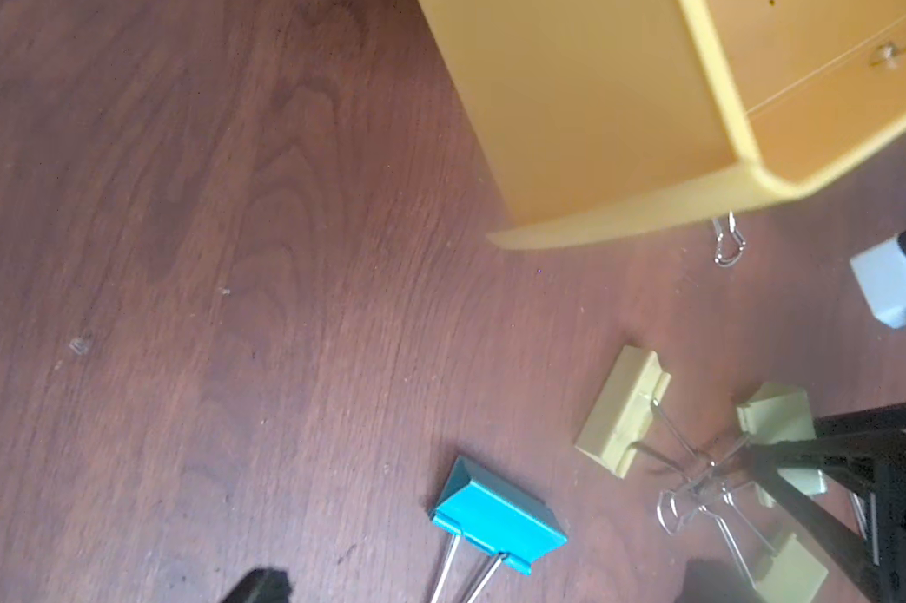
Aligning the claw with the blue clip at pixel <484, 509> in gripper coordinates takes 3 mm to the left and 103 mm down.
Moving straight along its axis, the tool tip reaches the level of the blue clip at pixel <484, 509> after 101 mm.
